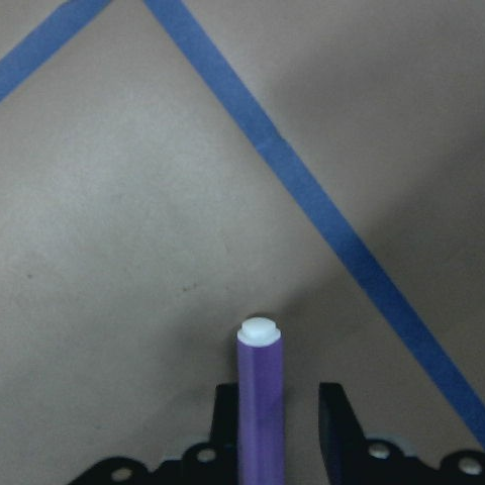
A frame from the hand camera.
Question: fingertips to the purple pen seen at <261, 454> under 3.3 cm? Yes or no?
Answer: Yes

